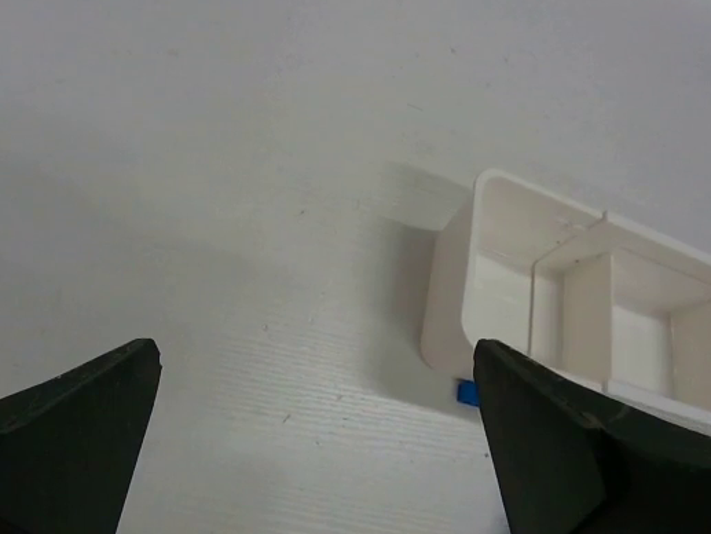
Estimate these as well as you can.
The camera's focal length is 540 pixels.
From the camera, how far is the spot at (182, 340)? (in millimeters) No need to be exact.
I'd say 249 millimetres.
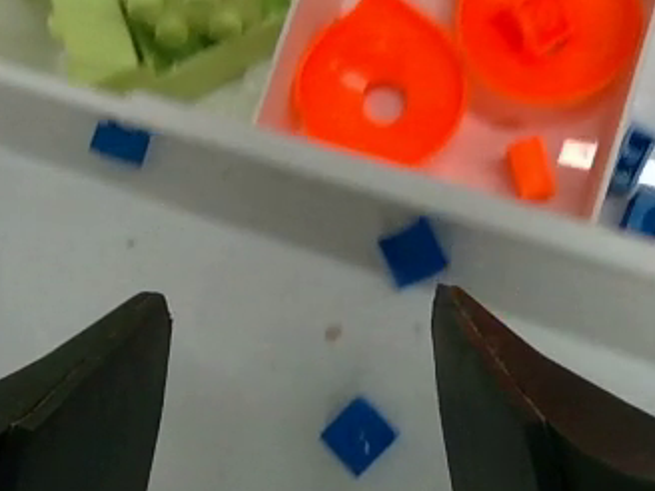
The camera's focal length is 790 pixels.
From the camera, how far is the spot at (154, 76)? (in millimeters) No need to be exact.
I'd say 226 millimetres.
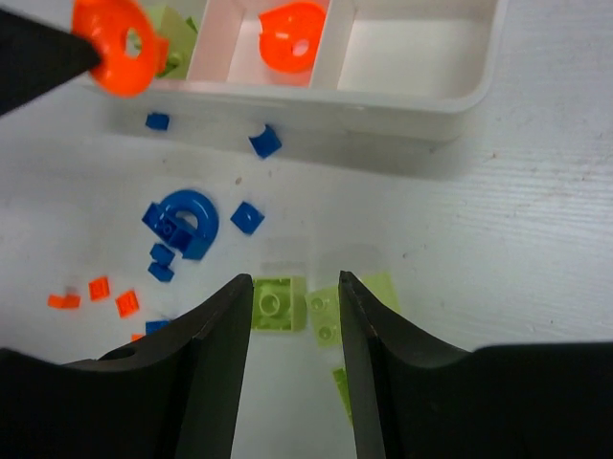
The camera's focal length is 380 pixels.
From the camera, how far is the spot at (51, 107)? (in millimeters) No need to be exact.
I'd say 349 millimetres.
